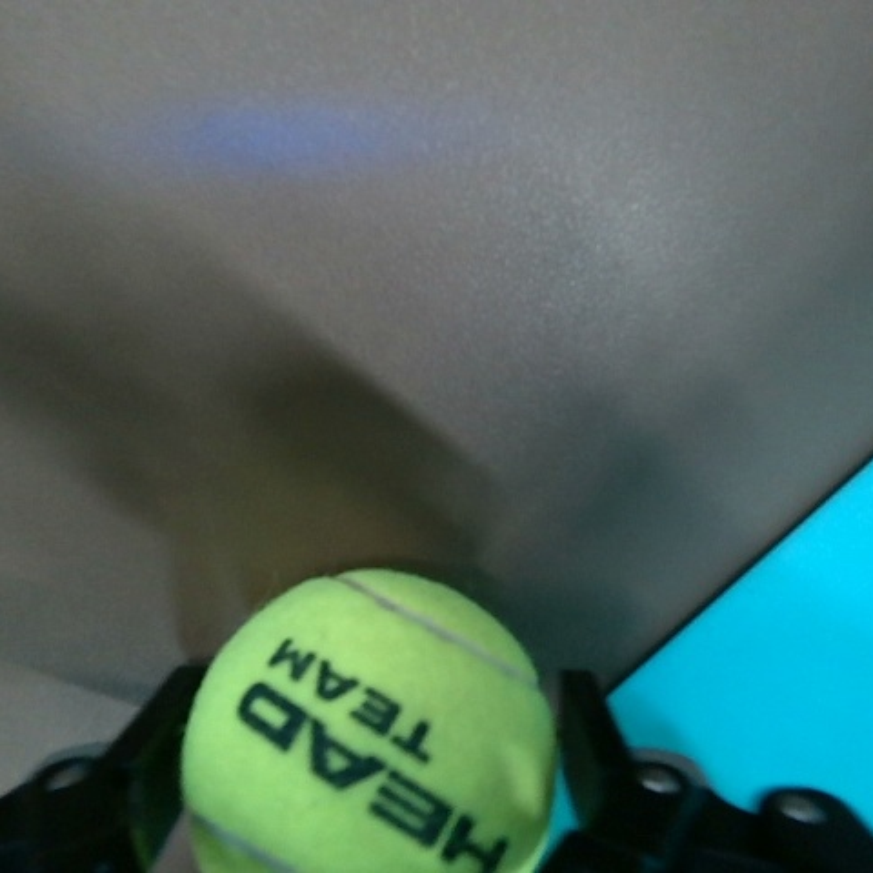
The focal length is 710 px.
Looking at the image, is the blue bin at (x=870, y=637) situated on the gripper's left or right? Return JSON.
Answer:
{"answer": "right"}
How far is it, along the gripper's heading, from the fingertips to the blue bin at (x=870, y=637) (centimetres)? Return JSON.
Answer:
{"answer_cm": 3.5}
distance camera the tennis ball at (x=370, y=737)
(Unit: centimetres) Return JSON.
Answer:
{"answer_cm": 11.4}
